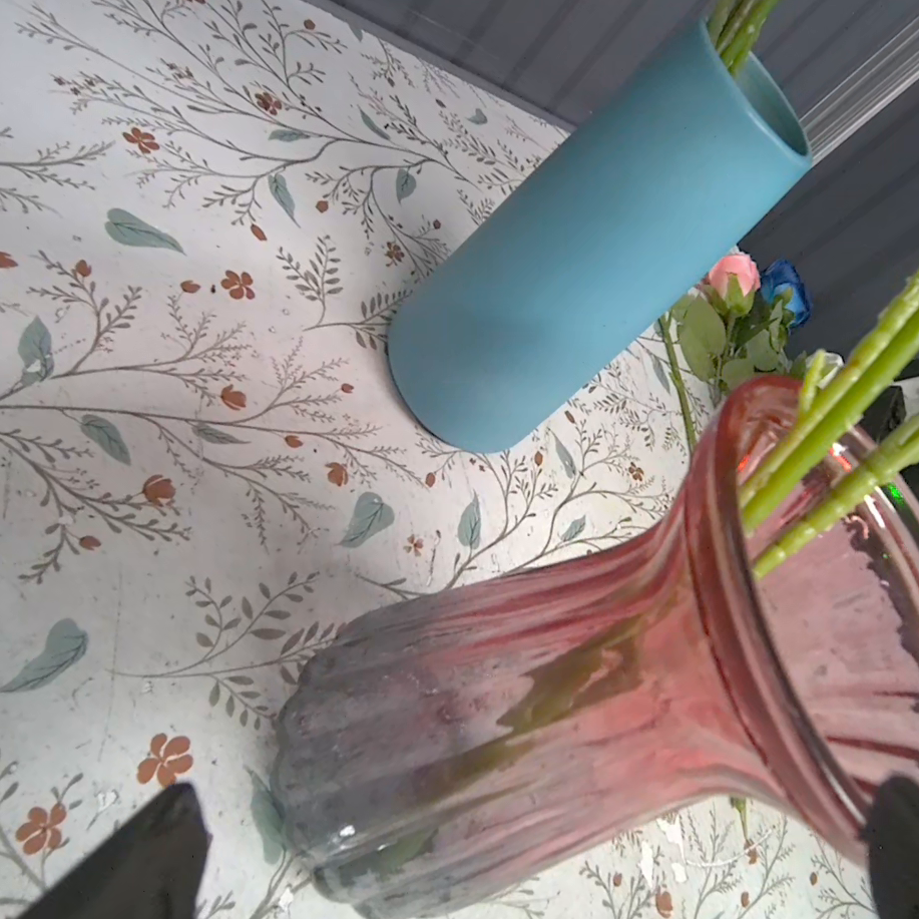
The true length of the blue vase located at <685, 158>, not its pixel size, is 8.7 inches.
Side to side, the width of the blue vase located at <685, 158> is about 3.2 inches.
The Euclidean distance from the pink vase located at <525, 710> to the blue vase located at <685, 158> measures 7.5 inches.
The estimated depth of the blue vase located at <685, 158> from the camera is 9.9 inches.
